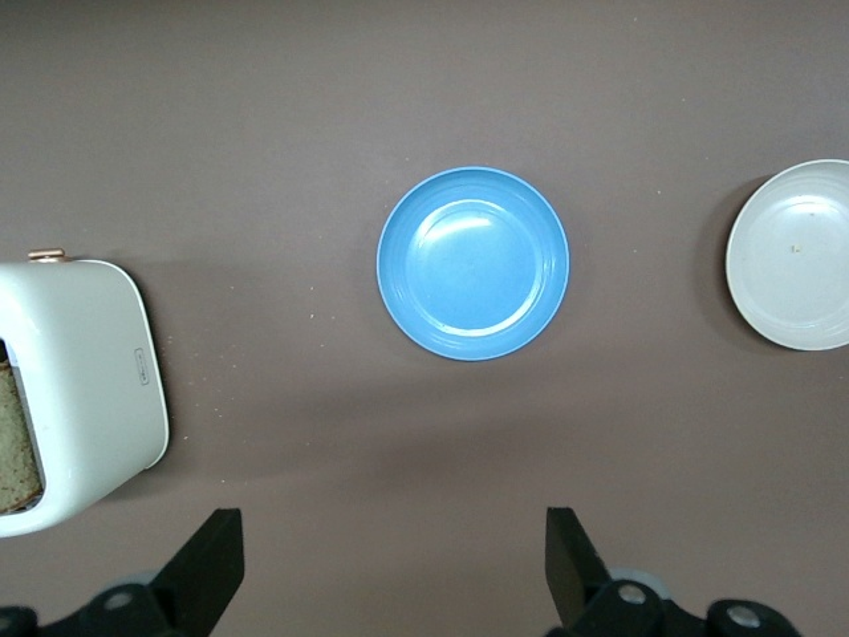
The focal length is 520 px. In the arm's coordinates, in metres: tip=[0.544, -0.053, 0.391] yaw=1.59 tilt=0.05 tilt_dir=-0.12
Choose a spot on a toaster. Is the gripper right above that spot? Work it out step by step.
Toaster: at (74, 392)
Spot straight below the gripper: (421, 331)
Offset right in the picture ~ -0.284 m
Offset up in the picture ~ -0.023 m
Picture right, in the arm's axes = (cos(yaw), sin(yaw)) = (cos(1.59), sin(1.59)) = (-0.019, 1.000)
Picture up, in the arm's axes = (-sin(yaw), cos(yaw)) = (-1.000, -0.019)
Move = offset right * picture right + offset up * picture up = -0.284 * (-0.019, 1.000) + (-0.023) * (-1.000, -0.019) = (0.028, -0.284) m
New position = tip + move = (0.544, -0.053) + (0.028, -0.284) = (0.572, -0.337) m
Distance to move = sqrt(0.028**2 + (-0.284)**2) = 0.285 m
Lined up (within 0.02 m)? 0.285 >= 0.02, so no
